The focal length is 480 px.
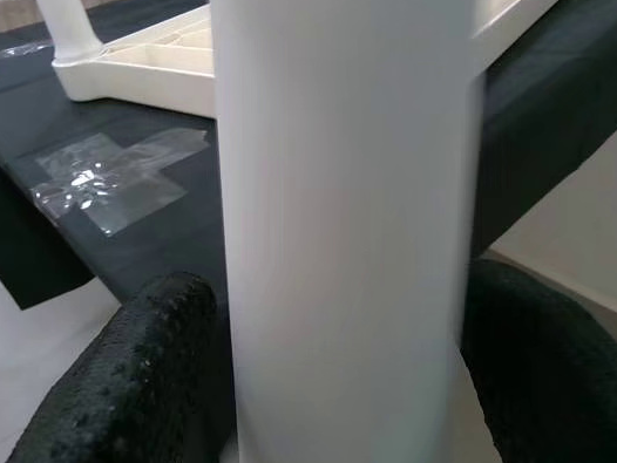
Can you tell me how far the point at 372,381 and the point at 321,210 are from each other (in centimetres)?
2.8

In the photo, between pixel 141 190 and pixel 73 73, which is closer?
pixel 141 190

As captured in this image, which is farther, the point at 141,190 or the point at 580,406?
the point at 141,190

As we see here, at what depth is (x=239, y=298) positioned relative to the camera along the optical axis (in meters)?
0.080

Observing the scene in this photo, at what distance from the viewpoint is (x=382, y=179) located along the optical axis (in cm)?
6.3

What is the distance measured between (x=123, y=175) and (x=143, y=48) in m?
0.183

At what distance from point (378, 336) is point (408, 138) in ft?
0.094

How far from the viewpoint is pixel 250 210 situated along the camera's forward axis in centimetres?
7.2

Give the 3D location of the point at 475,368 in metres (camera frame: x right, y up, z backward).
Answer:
(0.028, -0.023, -0.080)

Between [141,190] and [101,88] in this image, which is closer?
[141,190]

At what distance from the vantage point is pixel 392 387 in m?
0.074

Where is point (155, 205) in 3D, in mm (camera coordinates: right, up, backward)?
(-88, 15, -275)

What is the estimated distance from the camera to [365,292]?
6.8 centimetres

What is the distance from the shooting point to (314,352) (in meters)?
0.072

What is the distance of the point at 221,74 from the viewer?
0.228 ft

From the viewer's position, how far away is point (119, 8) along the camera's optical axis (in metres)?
0.781

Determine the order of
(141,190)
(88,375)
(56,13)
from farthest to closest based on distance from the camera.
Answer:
(56,13)
(141,190)
(88,375)

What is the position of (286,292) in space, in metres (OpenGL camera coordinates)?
(-0.003, -0.009, -0.071)

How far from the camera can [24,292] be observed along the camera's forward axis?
36.22 inches

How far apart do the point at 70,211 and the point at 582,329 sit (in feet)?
0.951

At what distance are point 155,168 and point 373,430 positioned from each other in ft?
0.894

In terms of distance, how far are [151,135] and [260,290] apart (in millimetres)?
316

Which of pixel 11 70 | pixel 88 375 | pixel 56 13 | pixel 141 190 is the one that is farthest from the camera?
pixel 11 70
